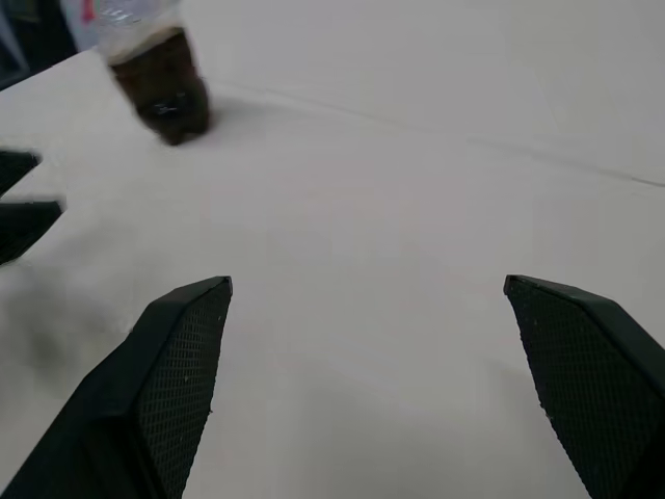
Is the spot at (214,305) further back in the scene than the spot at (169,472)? Yes
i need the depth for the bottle 312 millimeters or so.
